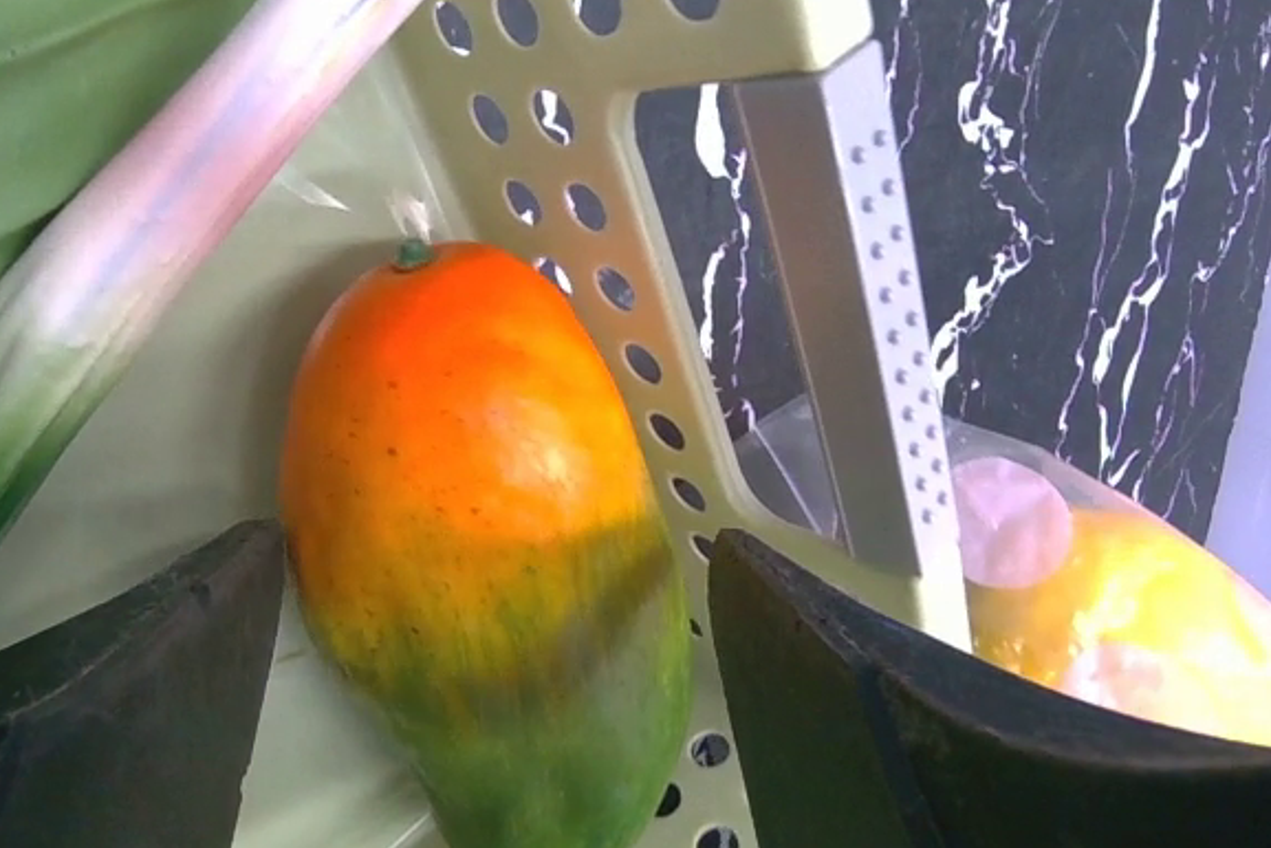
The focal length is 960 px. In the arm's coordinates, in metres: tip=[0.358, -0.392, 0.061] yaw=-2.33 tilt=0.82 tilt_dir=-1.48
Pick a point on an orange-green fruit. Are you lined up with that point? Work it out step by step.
Orange-green fruit: at (479, 547)
Spot straight below the gripper: (489, 547)
Offset right in the picture: about -0.010 m
Offset up in the picture: about 0.007 m
Picture right, in the arm's axes = (cos(yaw), sin(yaw)) = (cos(-2.33), sin(-2.33)) = (-0.688, -0.725)
Picture up, in the arm's axes = (-sin(yaw), cos(yaw)) = (0.725, -0.688)
Move = offset right * picture right + offset up * picture up = -0.010 * (-0.688, -0.725) + 0.007 * (0.725, -0.688) = (0.012, 0.002) m
Goal = tip + move = (0.358, -0.392) + (0.012, 0.002) = (0.370, -0.390) m
Length of the move = sqrt(0.012^2 + 0.002^2) = 0.012 m
Lined up (within 0.02 m)? 0.012 < 0.02, so yes
